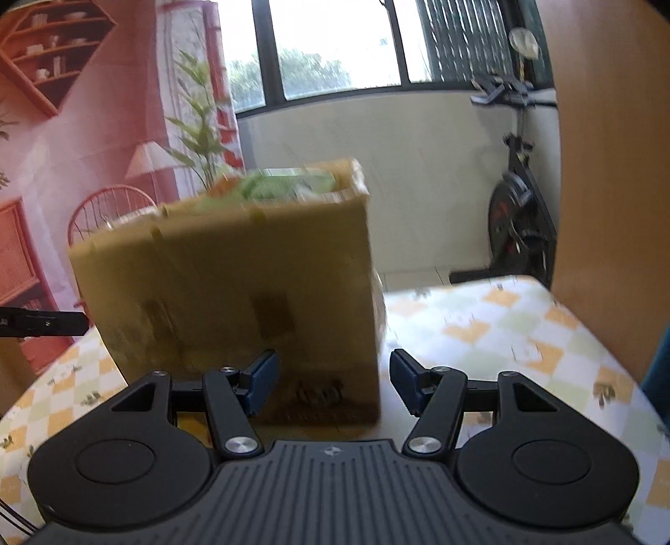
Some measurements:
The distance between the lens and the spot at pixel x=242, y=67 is one hundred forty-nine centimetres.
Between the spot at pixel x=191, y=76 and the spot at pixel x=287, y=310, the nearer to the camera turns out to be the spot at pixel x=287, y=310.
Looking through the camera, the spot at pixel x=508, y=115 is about one hundred twenty-eight centimetres away.
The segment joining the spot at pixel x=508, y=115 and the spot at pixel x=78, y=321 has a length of one hundred eighty-one centimetres.
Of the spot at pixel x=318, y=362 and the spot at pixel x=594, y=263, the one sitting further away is the spot at pixel x=594, y=263.
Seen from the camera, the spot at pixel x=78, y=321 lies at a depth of eighteen centimetres.
